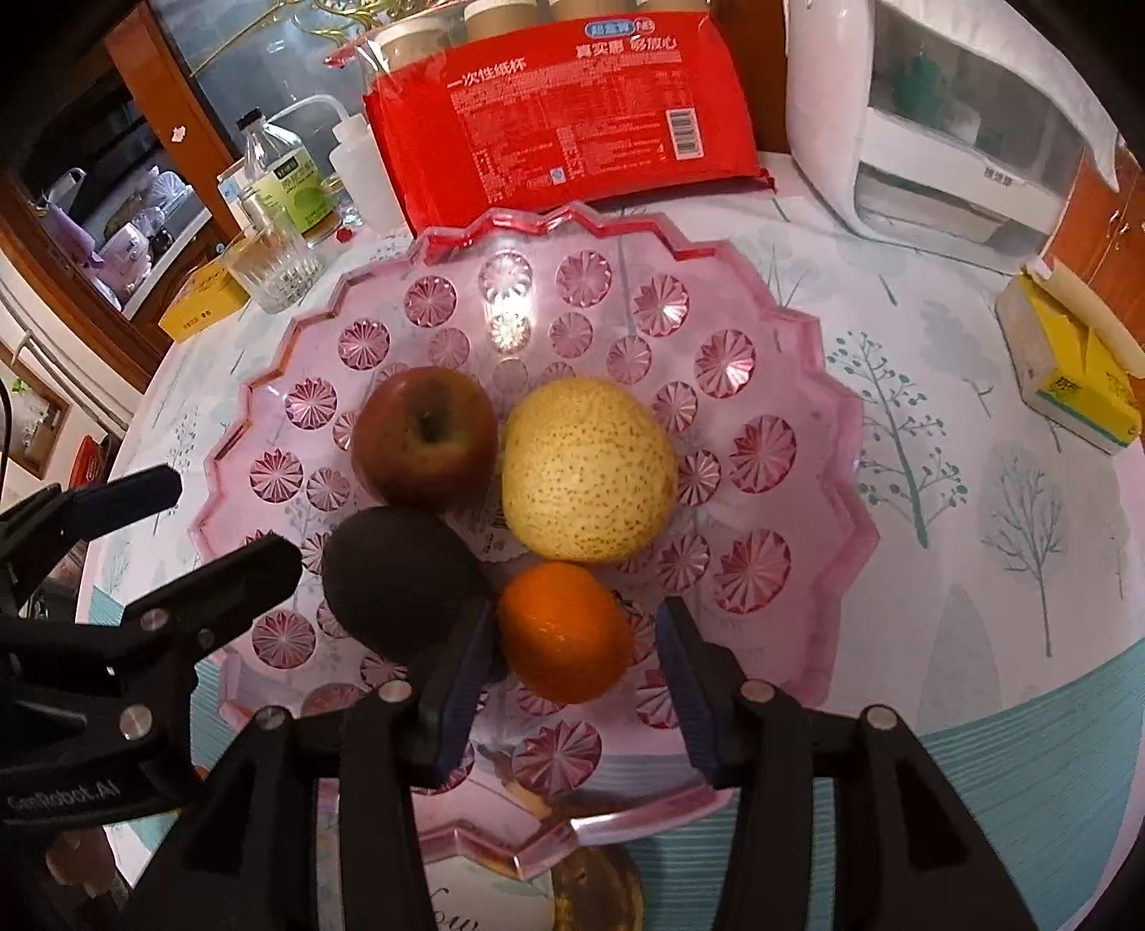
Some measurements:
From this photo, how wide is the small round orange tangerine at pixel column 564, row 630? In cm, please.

3.6 cm

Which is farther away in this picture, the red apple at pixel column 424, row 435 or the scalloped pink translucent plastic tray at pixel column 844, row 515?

the red apple

